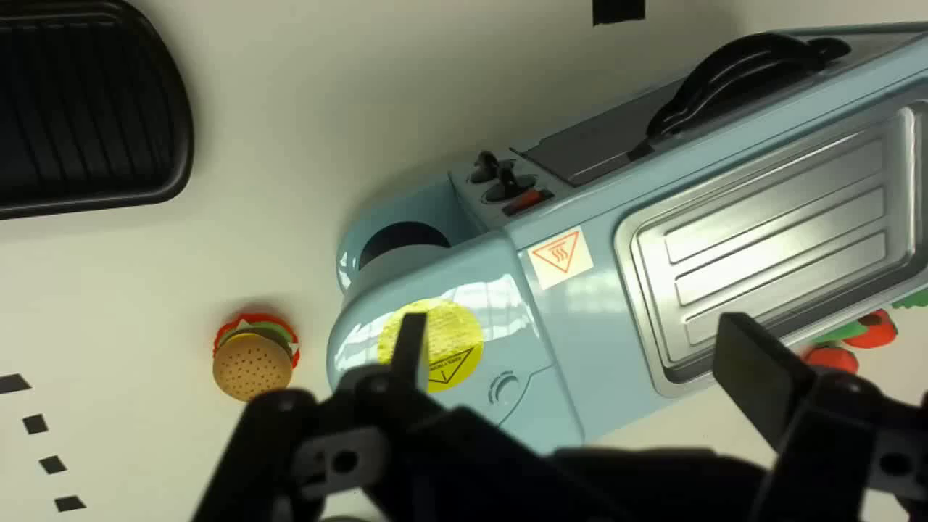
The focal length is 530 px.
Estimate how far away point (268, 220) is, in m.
0.48
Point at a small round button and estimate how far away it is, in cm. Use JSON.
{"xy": [510, 391], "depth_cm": 34.4}
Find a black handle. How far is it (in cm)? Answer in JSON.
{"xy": [747, 72], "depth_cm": 32.0}
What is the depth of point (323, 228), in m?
0.49
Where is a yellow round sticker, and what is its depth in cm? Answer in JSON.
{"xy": [456, 341], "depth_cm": 32.4}
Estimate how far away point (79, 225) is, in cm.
45.1
